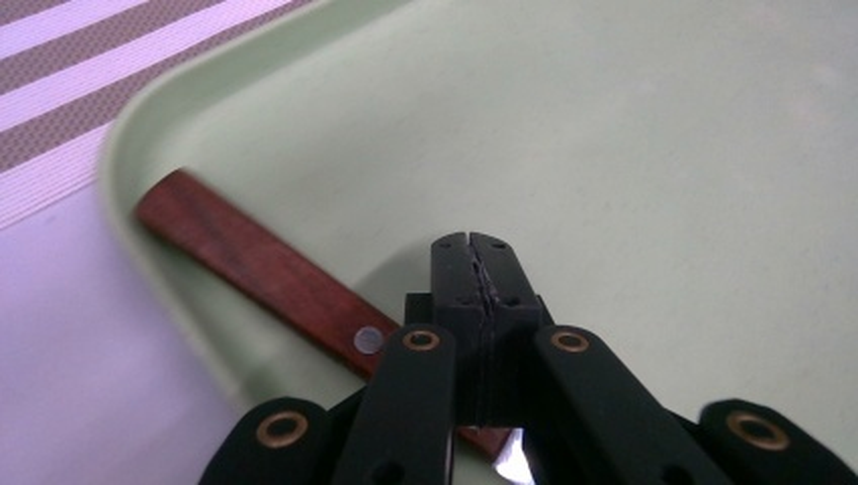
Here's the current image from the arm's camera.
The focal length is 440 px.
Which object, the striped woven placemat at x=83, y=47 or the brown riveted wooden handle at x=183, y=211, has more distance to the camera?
the striped woven placemat

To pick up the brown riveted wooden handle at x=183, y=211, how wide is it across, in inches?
~0.6 in

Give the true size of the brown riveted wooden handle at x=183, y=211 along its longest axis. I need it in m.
~0.059 m

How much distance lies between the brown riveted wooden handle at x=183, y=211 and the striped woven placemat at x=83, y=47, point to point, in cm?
~7.1 cm

